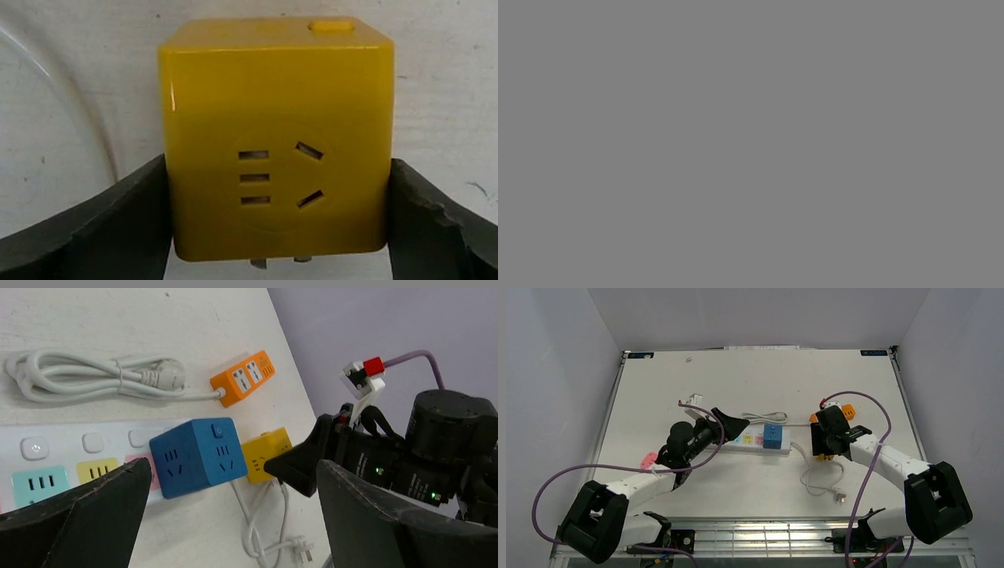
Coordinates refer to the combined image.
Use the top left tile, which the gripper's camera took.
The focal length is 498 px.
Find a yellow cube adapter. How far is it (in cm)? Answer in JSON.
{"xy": [274, 143], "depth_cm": 12.3}
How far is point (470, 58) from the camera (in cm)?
18.5
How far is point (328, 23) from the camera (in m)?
0.142
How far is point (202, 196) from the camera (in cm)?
12.6
